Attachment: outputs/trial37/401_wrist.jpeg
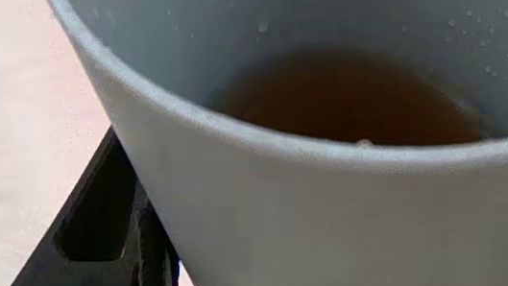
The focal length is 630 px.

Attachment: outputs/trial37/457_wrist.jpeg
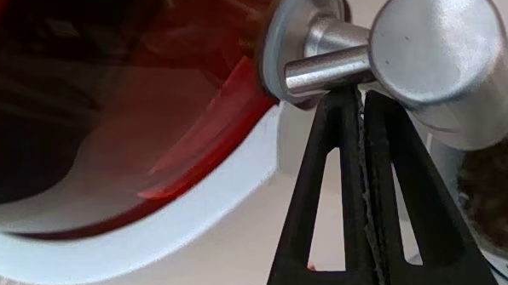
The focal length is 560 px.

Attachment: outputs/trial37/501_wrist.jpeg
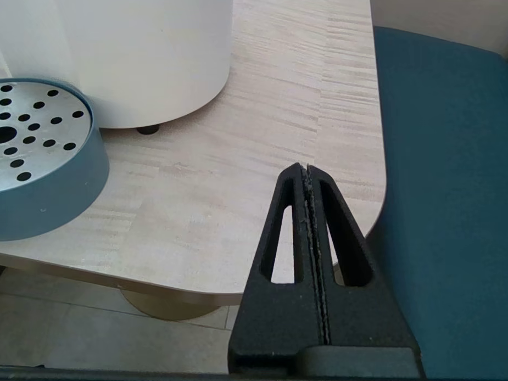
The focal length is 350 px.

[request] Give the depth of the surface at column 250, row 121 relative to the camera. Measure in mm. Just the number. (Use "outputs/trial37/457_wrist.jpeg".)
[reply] 149
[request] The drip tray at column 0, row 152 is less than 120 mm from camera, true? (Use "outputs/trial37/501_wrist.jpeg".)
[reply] Nope.
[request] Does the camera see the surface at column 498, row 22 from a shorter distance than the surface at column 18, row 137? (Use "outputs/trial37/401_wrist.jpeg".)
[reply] Yep.
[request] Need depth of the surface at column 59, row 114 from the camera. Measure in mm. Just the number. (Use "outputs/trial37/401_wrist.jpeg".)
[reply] 331
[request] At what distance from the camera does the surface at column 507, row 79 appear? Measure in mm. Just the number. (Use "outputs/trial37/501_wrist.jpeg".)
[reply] 1010
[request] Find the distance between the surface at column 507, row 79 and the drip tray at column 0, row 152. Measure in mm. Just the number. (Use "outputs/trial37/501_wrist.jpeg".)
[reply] 1240
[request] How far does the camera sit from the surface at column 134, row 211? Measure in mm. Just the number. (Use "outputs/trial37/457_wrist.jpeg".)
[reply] 160
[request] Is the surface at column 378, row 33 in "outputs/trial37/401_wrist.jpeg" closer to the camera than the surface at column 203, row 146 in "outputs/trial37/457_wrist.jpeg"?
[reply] Yep.
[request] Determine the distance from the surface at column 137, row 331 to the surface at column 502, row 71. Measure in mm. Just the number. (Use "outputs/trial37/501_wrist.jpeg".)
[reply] 1305
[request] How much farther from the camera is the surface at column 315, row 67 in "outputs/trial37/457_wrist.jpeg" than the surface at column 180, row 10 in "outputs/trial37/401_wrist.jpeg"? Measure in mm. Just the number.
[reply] 28
